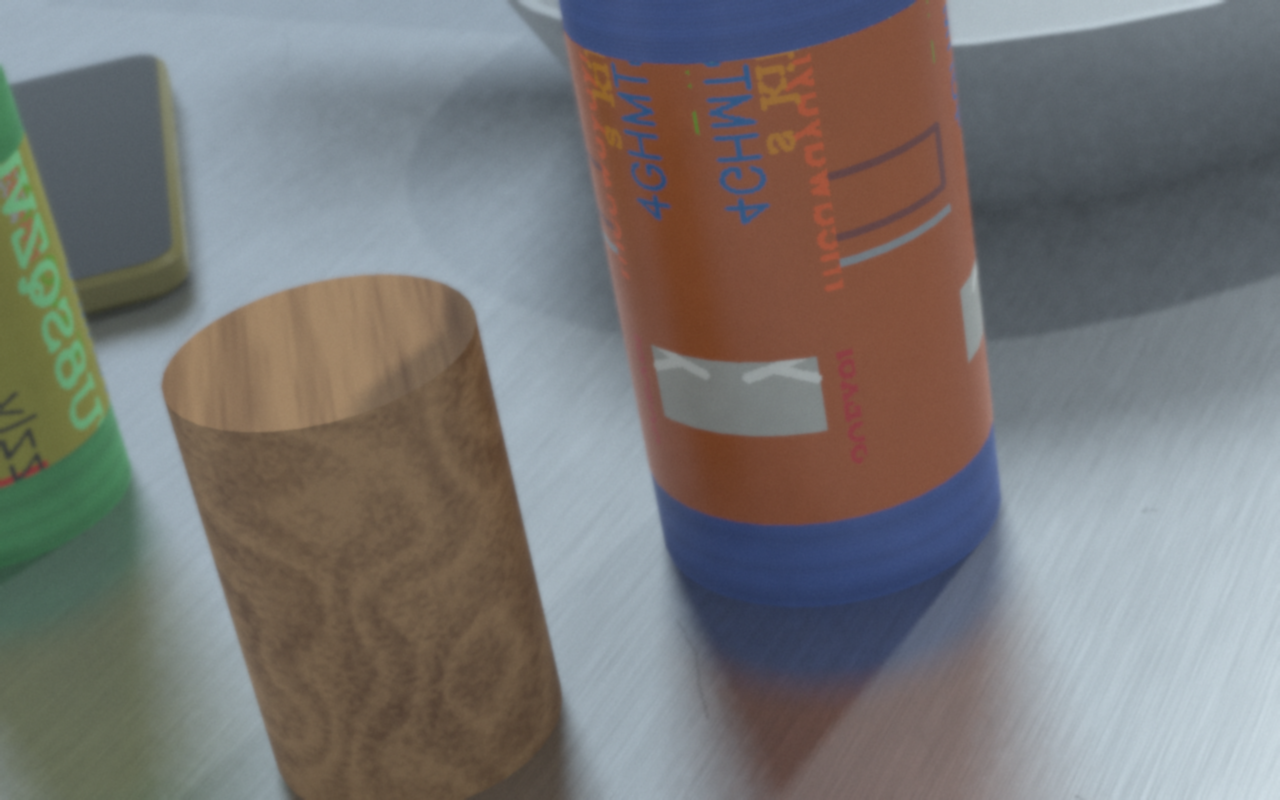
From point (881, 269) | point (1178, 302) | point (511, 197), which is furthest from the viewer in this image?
point (511, 197)

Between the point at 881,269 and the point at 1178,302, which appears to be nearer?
the point at 881,269

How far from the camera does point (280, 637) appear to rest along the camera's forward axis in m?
0.320

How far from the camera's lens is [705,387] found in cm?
34.4

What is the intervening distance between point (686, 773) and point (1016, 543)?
2.74 inches

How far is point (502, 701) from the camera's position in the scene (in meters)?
0.330

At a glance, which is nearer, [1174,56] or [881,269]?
[881,269]

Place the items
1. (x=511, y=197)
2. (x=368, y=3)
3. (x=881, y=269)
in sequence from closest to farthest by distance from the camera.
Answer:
(x=881, y=269) < (x=511, y=197) < (x=368, y=3)

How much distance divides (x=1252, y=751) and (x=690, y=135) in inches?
4.40

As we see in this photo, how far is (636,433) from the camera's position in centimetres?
41.3

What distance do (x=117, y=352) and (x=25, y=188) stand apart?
0.086 meters

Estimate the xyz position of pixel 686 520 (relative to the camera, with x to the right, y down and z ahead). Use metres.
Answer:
(0.007, 0.019, 0.363)

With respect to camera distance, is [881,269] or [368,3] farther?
[368,3]

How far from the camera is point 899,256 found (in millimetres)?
334

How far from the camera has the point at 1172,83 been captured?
0.437 m

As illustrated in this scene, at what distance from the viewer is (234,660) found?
0.372 meters

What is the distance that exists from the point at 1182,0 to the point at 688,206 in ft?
0.805

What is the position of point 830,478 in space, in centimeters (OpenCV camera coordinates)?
(2.8, 1.2, 34.6)

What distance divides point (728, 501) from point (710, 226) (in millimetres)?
47

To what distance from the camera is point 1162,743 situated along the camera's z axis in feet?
1.038

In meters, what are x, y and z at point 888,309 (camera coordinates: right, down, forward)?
(0.036, -0.013, 0.336)

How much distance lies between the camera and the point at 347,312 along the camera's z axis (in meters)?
0.327

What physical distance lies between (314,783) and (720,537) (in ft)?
0.236
